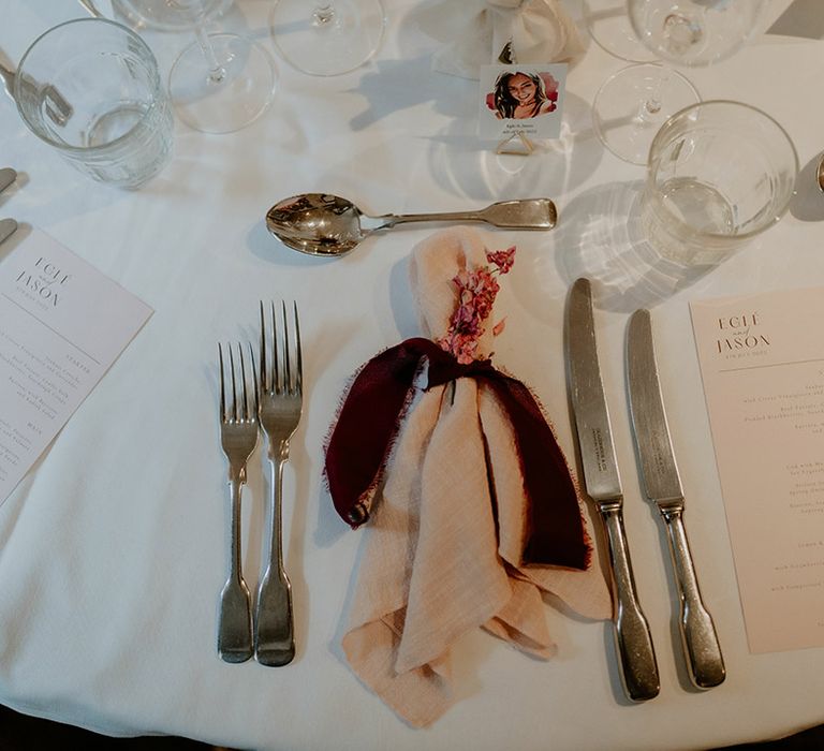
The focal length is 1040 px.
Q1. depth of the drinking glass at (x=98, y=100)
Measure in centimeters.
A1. Roughly 65.7 cm from the viewpoint.

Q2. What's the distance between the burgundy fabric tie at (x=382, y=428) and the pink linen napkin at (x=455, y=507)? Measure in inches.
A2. About 2.5 in.

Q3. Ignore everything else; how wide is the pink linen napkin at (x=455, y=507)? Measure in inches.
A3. It measures about 5.0 in.

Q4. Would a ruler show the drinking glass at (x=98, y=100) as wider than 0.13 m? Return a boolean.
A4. False

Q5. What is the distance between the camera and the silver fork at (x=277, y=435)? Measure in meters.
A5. I'd estimate 0.591 m.

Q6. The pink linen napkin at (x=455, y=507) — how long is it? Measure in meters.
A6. around 0.260 m

